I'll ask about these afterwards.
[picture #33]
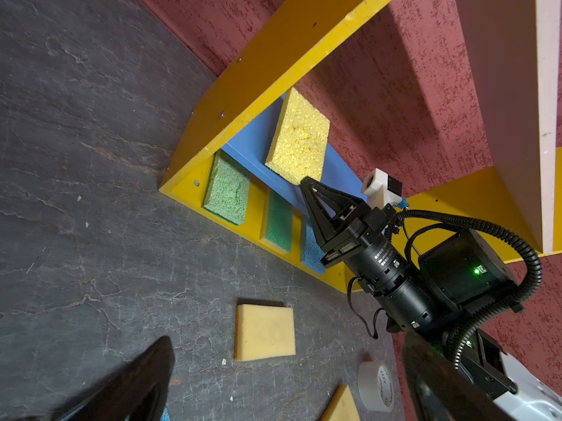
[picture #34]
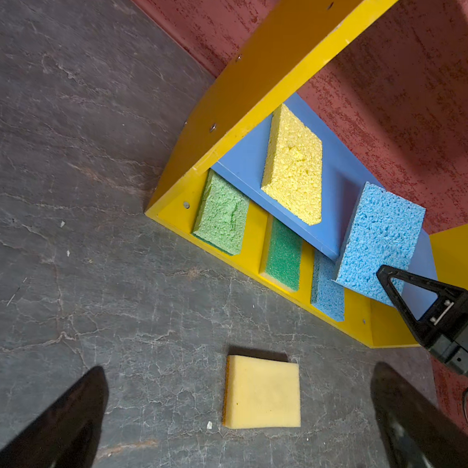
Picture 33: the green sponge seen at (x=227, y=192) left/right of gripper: left
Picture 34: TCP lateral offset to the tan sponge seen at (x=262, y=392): right by 3 centimeters
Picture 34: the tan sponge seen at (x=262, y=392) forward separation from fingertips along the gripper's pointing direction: 16 centimeters
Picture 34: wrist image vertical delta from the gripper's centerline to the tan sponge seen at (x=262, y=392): down by 25 centimeters
